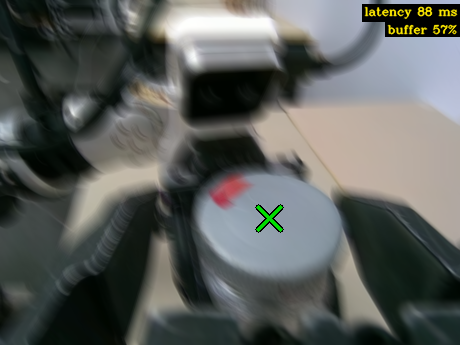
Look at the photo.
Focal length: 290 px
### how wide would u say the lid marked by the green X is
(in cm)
4.3 centimeters.

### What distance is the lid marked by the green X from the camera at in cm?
8.5 centimeters.

